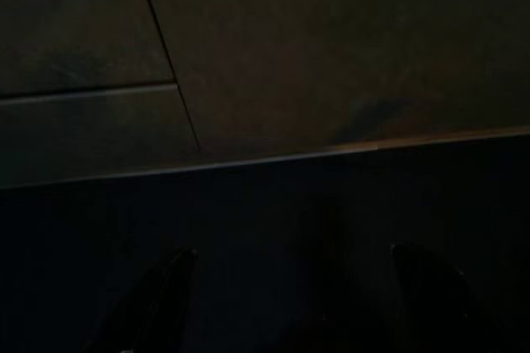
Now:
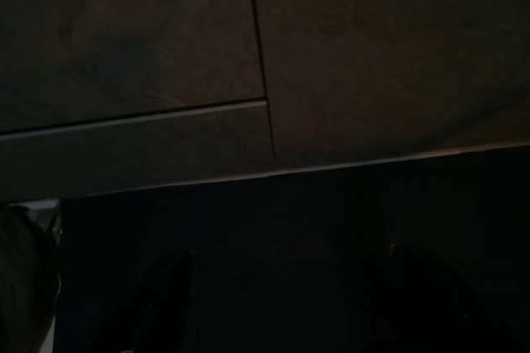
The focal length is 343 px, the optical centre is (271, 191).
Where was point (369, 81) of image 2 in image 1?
[271, 67]
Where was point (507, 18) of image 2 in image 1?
[379, 12]
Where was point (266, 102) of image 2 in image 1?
[177, 86]
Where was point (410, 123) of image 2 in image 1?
[321, 113]
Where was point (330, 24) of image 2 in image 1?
[221, 6]
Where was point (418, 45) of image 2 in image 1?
[308, 32]
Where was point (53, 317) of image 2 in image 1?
out of view
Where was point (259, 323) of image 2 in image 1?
[190, 317]
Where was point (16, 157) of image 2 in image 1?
out of view
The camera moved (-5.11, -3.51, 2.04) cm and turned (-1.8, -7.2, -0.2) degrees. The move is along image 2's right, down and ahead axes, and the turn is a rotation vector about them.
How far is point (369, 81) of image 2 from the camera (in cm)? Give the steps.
Same point in image 1: (271, 67)
Lens distortion: small
With the camera's turn undone = (271, 67) rotated by (1.8, 7.2, 0.2) degrees = (315, 54)
Parallax in x = 315 - 369 = -54 px
Pixels from centre = 315 - 271 = 44 px
Depth = (focal length * move right - pixels from centre * move ahead) / parallax = (343 * (-5.11) - 44 * 2.04) / (-54) = (-1752.73 - 89.76) / (-54) = -1842.49 / (-54) = 34.1 cm
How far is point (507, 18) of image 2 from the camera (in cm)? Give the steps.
Same point in image 1: (379, 12)
Lens distortion: small
With the camera's turn undone = (379, 12) rotated by (1.8, 7.2, 0.2) degrees = (432, -11)
Parallax in x = 432 - 507 = -75 px
Pixels from centre = 432 - 271 = 161 px
Depth = (focal length * move right - pixels from centre * move ahead) / parallax = (343 * (-5.11) - 161 * 2.04) / (-75) = (-1752.73 - 328.44) / (-75) = -2081.17 / (-75) = 27.7 cm
